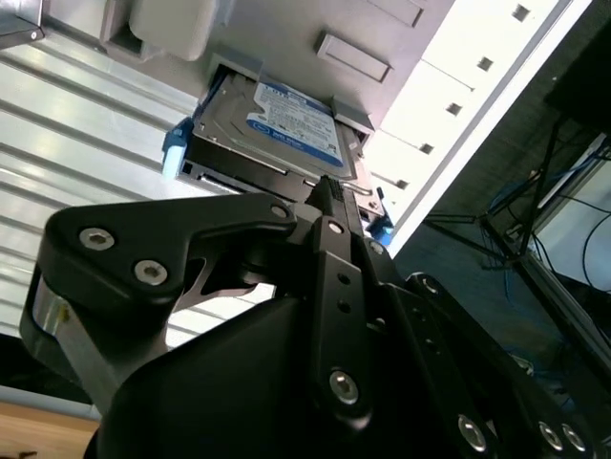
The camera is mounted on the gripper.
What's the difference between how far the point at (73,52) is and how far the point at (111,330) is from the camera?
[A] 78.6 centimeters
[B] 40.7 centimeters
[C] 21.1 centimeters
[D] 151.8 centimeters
[C]
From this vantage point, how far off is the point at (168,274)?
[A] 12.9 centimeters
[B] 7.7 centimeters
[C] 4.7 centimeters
[B]
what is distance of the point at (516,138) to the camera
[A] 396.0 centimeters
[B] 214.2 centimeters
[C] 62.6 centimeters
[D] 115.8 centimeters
[D]
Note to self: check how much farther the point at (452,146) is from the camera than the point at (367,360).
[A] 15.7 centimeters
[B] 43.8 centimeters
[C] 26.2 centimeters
[C]
